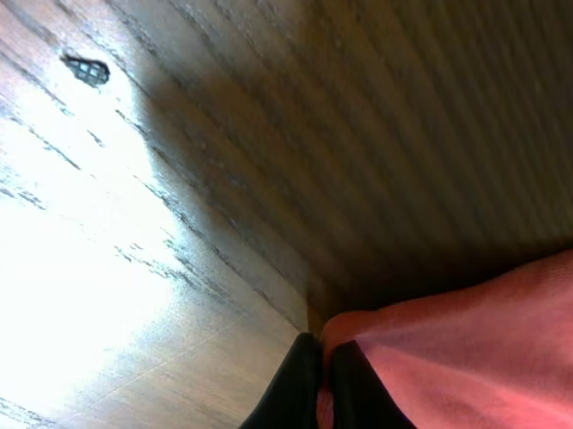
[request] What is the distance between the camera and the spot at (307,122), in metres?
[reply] 0.075 metres
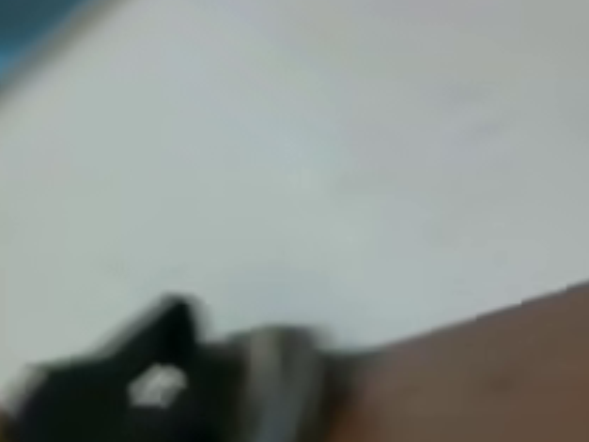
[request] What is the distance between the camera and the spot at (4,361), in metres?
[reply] 1.067 metres
